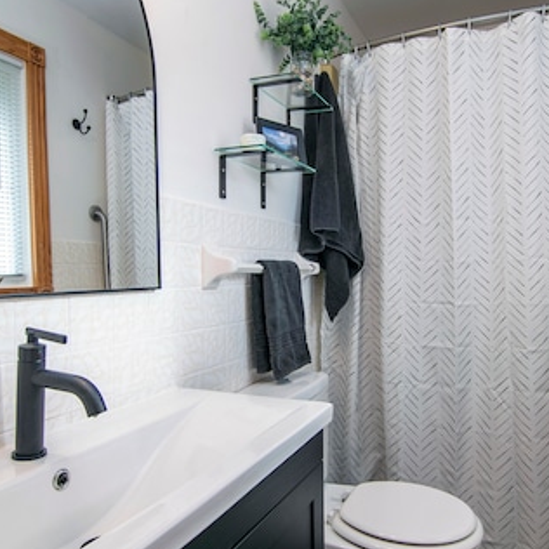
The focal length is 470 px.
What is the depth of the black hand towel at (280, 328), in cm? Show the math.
Edge pixels: (271, 259), (284, 381)
Real size ~ 38.6 cm
Size in the image = sqrt((284 - 271)**2 + (381 - 259)**2) = 123 px
Distance = focal length * real size / size in the image = 470 * 38.6 / 123 = 147.5 cm
